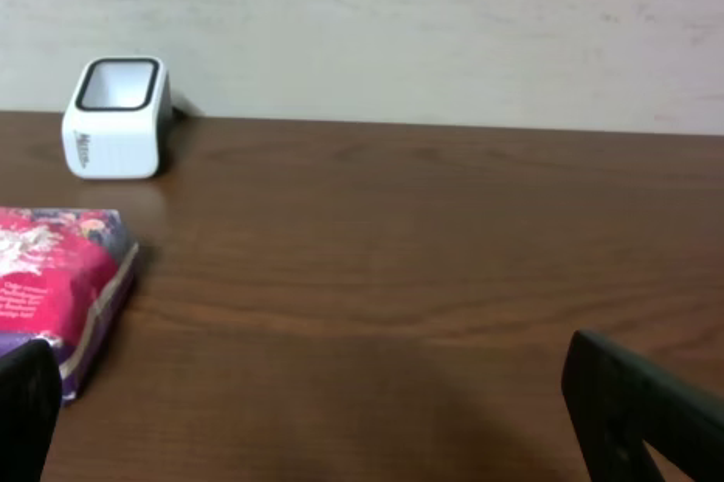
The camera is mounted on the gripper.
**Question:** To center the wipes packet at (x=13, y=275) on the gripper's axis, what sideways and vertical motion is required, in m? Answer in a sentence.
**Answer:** In the tool frame, pointing the fingers straight at the wipes packet at (x=13, y=275) calls for a shift of 0.158 metres to the left and 0.078 metres down.

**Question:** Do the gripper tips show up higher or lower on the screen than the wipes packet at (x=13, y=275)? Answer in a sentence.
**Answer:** The gripper tips are lower in the photo.

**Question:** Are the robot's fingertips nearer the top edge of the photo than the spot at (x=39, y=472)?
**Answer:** Yes.

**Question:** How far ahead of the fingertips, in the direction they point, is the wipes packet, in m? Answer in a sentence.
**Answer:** Depth-wise, along the approach, the wipes packet lies in front of the fingers by 0.157 metres.

